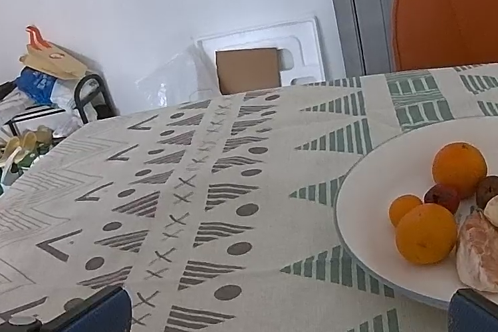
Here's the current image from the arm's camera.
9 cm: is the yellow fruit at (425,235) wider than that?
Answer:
nope
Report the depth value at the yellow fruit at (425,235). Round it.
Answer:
29 cm
